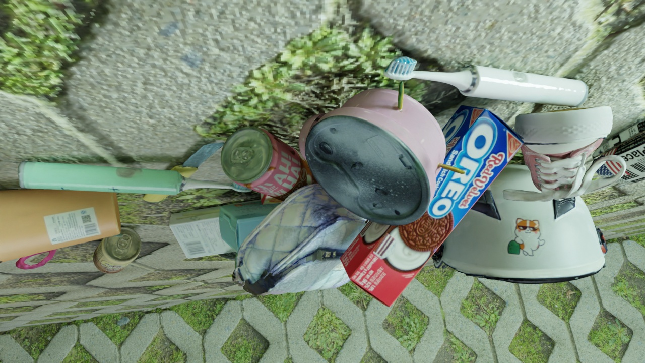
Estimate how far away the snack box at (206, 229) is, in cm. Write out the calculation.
Edge pixels: (172, 232), (262, 218)
Physical size across the view ≈ 14.2 cm
Apparent size = sqrt((262 - 172)^2 + (232 - 218)^2) = 91 px
Focal length ≈ 460 px
Depth = focal length * physical size / apparent size = 460 * 14.2 / 91 = 71.8 cm
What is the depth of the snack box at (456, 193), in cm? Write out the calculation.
Edge pixels: (497, 116), (361, 287)
Physical size across the view ≈ 21.7 cm
Apparent size = sqrt((497 - 361)^2 + (287 - 116)^2) = 218 px
Depth = focal length * physical size / apparent size = 460 * 21.7 / 218 = 45.8 cm
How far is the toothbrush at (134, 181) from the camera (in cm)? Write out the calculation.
Edge pixels: (17, 174), (238, 184)
Physical size across the view ≈ 22.6 cm
Apparent size = sqrt((238 - 17)^2 + (184 - 174)^2) = 221 px
Depth = focal length * physical size / apparent size = 460 * 22.6 / 221 = 47.0 cm
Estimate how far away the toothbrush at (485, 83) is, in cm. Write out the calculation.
Edge pixels: (386, 69), (587, 95)
Physical size across the view ≈ 17.5 cm
Apparent size = sqrt((587 - 386)^2 + (95 - 69)^2) = 203 px
Depth = focal length * physical size / apparent size = 460 * 17.5 / 203 = 39.7 cm
